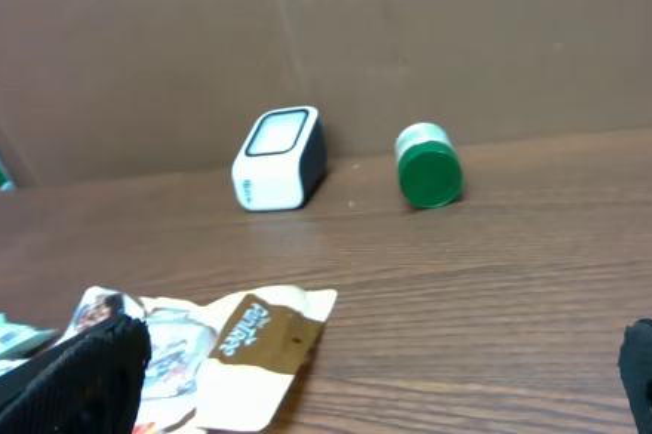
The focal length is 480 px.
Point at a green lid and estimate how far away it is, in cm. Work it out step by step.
Position in the image: (430, 168)
Edge pixels: (421, 142), (437, 206)
Size in the image = √((437 - 421)² + (206 - 142)²) = 66 px
True size ≈ 7.1 cm
Distance = focal length × true size / size in the image = 480 × 7.1 / 66 = 51.6 cm
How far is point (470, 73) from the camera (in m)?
0.60
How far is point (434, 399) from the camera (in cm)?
29.8
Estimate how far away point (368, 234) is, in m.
0.49
